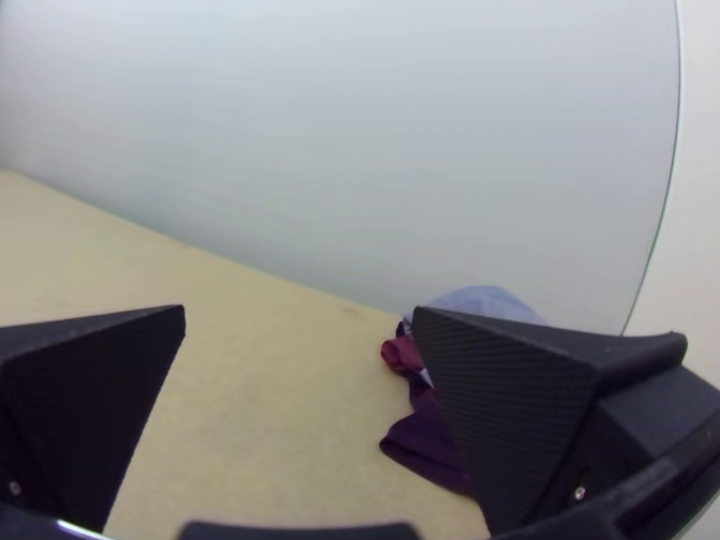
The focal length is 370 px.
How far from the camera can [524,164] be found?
574mm

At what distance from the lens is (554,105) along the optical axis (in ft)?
1.782

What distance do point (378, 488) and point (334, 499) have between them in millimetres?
37

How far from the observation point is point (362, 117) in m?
0.564

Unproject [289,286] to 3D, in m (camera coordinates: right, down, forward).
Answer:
(-0.107, 0.026, 0.560)

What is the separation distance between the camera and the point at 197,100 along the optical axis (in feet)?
1.841

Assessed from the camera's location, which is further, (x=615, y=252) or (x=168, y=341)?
(x=615, y=252)

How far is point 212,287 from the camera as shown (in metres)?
0.463

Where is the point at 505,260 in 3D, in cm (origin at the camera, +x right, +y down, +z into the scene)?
(25.8, -1.0, 61.8)

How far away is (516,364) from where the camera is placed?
0.216 feet

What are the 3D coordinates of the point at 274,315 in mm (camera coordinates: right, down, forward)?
(-106, 59, 455)

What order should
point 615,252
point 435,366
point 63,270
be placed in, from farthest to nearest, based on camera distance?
point 615,252 > point 63,270 > point 435,366

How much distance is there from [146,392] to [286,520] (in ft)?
0.554

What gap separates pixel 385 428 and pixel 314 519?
12.5 centimetres

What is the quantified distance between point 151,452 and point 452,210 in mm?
544

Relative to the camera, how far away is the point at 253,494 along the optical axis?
20.0cm

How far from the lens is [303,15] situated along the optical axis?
20.22 inches

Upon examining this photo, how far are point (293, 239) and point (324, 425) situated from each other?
38.8cm

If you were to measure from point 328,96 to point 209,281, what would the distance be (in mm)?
349

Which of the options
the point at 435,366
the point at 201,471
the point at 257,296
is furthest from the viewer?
the point at 257,296

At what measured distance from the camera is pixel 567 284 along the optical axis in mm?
626

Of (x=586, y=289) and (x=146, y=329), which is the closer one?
(x=146, y=329)

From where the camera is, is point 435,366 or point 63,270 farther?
point 63,270
